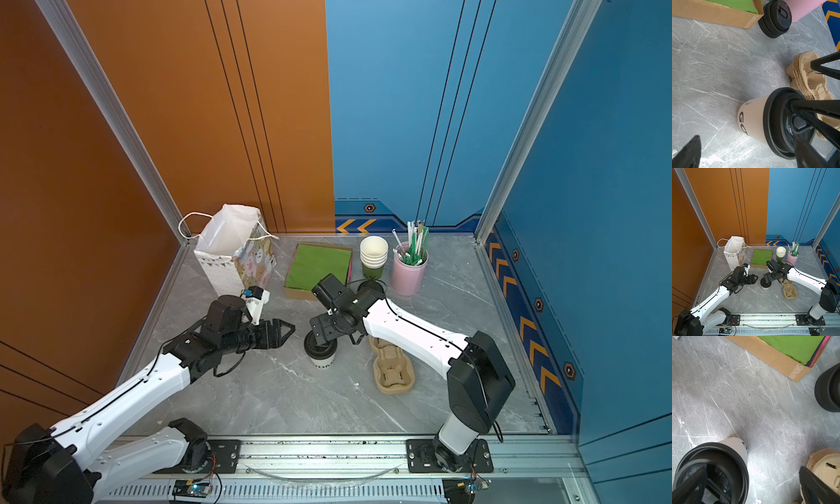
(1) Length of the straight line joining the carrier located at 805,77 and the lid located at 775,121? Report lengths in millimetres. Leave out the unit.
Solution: 184
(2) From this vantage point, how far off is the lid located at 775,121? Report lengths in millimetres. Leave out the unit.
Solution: 162
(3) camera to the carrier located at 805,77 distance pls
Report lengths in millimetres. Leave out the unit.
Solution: 308
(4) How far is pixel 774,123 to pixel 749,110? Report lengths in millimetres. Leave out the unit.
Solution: 61
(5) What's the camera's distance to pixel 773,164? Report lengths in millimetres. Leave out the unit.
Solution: 291
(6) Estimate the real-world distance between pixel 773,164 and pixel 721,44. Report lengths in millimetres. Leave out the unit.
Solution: 270
